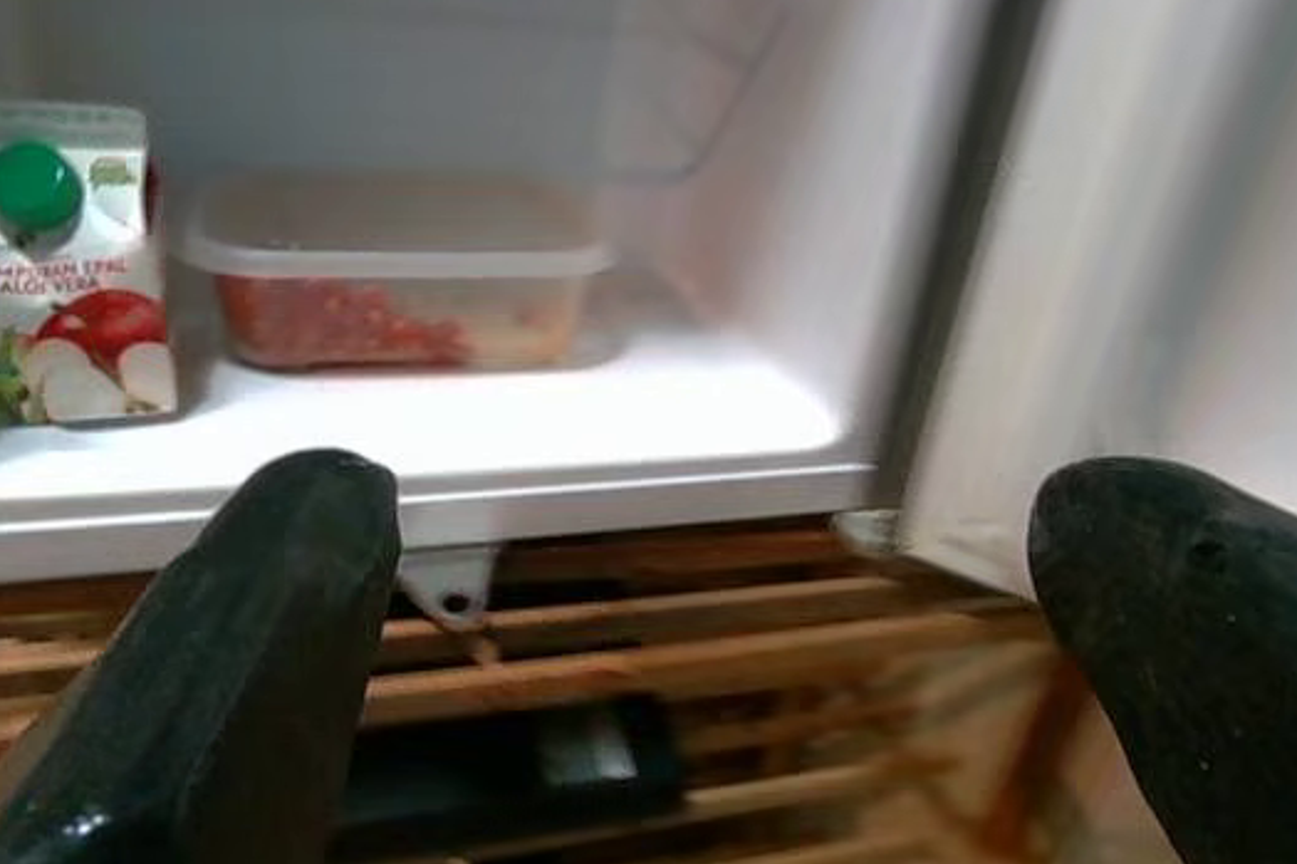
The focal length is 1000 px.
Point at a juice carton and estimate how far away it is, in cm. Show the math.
Position in the image: (43, 268)
Edges: (29, 101), (67, 423)
Size in the image = √((67 - 29)² + (423 - 101)²) = 324 px
Real size ≈ 11.1 cm
Distance = focal length × real size / size in the image = 1000 × 11.1 / 324 = 34.3 cm
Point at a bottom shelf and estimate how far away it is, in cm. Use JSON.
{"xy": [469, 446], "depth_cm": 39.1}
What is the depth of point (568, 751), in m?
0.506
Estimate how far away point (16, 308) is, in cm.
33.1
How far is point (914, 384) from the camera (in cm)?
39.5
